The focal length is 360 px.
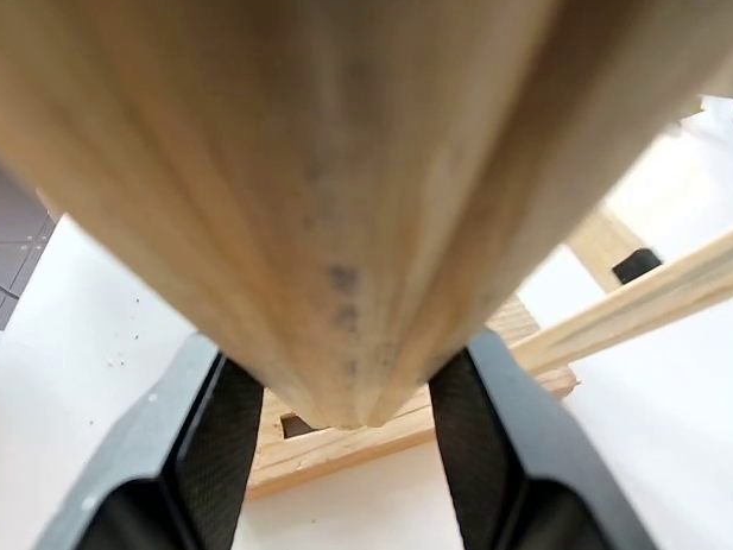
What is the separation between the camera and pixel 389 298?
0.054 meters

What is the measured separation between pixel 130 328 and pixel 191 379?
225mm

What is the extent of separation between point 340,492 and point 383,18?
219 mm

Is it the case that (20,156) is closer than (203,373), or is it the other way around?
(20,156)

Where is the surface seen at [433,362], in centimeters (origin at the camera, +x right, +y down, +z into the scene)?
(1.4, 1.8, 7.3)

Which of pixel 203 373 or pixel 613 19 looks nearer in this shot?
pixel 613 19

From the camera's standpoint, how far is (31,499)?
6.91 inches

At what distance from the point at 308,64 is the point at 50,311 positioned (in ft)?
1.006

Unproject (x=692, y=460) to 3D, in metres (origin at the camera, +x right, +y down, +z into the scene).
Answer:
(0.213, 0.121, 0.231)

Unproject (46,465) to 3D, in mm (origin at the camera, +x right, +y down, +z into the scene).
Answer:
(-175, 104, 187)

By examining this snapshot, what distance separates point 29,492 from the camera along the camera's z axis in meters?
0.178

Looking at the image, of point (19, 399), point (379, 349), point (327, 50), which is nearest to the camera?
point (327, 50)

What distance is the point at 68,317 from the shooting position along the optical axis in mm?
246

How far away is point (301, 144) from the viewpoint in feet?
0.122

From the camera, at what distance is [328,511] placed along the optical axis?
0.190 m

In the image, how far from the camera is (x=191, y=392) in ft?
0.204

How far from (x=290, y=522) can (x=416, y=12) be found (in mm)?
220

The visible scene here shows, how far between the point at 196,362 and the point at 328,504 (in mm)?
165

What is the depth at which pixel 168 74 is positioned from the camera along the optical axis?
3.4 centimetres

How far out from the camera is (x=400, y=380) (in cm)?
7.6

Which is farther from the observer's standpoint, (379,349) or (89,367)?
(89,367)

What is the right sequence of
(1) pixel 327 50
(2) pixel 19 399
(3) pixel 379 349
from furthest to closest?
(2) pixel 19 399 → (3) pixel 379 349 → (1) pixel 327 50
